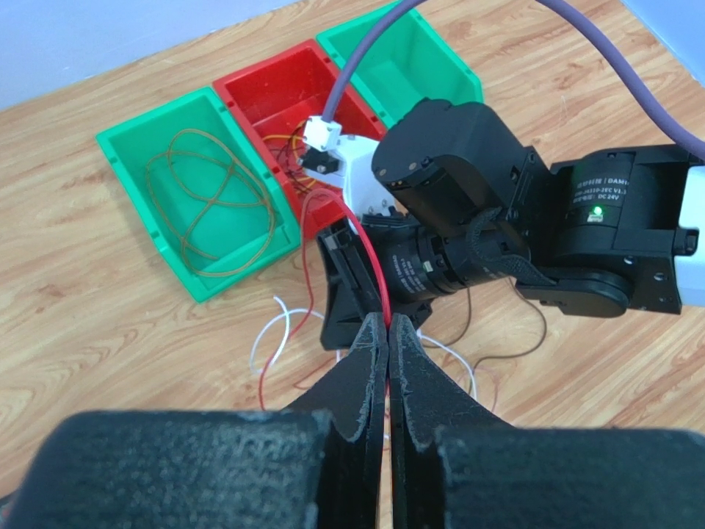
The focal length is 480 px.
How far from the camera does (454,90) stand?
0.530m

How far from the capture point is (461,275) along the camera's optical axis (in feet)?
0.979

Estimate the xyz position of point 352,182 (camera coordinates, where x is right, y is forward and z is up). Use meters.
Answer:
(0.001, 0.330, 0.056)

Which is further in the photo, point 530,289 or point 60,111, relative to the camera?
point 60,111

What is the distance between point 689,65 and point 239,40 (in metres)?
0.639

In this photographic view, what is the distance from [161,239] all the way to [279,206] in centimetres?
10.7

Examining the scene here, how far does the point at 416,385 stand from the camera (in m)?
0.088

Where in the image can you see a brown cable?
(246, 174)

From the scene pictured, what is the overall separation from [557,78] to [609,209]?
1.523 feet

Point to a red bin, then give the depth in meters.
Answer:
(266, 68), 0.504 meters

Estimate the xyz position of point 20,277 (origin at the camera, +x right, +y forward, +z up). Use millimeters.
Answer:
(-332, 503, -13)

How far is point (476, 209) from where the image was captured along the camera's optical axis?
0.812ft

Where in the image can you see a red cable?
(382,284)

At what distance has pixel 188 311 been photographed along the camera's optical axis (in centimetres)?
49.1

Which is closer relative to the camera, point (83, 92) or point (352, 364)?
point (352, 364)

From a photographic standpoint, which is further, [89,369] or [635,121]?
[635,121]

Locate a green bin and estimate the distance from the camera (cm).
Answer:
(156,114), 47.7 cm

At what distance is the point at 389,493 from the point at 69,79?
66.8 centimetres

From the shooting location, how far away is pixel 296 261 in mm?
510

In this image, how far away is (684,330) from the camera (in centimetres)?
48.1

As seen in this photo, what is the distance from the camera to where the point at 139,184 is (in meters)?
0.476
